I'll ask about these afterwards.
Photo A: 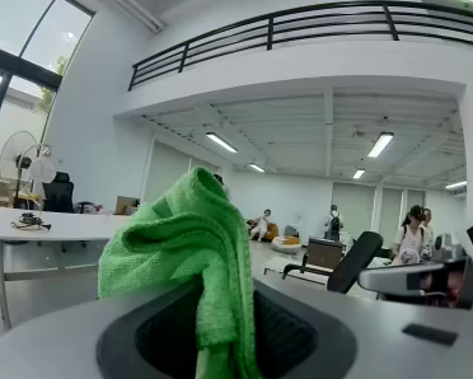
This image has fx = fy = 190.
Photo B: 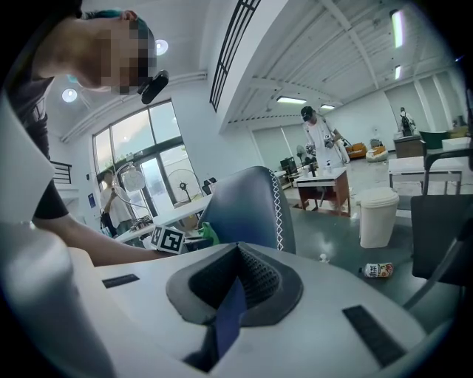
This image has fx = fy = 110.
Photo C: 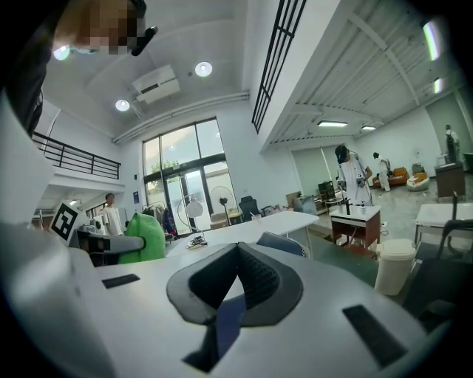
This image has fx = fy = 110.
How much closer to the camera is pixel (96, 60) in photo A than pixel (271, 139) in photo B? 4.4 ft
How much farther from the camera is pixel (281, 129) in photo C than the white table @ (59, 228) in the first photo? 7.1 ft
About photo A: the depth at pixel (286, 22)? 6.7 ft
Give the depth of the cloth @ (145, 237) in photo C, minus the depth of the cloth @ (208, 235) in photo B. -0.7 ft
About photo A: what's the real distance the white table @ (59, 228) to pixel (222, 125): 10.4 ft
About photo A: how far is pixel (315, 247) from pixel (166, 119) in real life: 14.8 ft
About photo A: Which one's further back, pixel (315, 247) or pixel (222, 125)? pixel (315, 247)
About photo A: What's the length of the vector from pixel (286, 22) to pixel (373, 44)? 3.9 ft
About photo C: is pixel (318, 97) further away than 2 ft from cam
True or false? true
